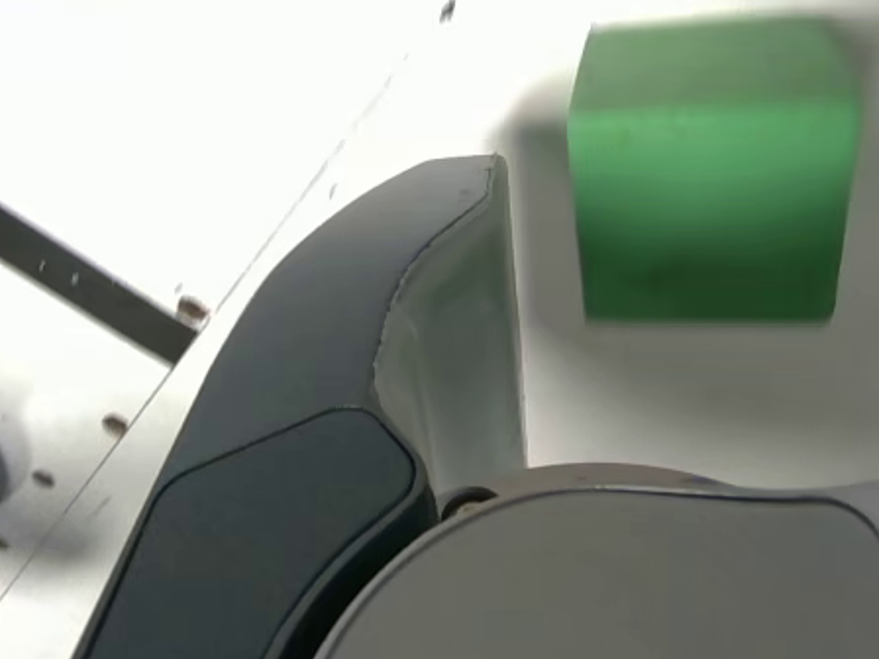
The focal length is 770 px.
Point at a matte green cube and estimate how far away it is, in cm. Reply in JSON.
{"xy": [713, 173], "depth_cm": 11.0}
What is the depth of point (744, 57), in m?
0.121
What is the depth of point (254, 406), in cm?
7.6
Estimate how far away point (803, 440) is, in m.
0.190
